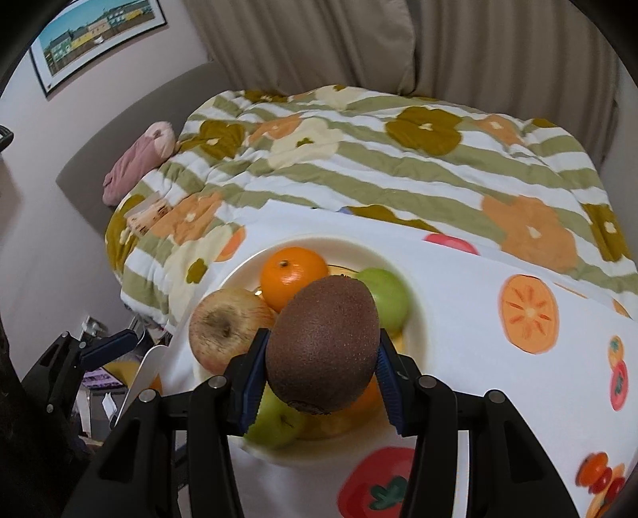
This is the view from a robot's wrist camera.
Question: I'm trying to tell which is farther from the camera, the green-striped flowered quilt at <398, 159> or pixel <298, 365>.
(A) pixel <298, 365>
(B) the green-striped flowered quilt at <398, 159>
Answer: B

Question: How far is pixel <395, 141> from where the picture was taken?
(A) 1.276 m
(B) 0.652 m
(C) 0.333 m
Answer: B

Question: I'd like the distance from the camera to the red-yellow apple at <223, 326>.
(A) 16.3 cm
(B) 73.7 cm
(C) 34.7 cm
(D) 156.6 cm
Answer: A

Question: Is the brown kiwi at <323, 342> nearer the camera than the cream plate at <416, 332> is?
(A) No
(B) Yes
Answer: B

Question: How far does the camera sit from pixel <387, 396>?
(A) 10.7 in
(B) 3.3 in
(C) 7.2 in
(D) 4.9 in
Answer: B

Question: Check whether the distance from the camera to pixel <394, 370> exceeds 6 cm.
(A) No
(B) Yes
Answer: B

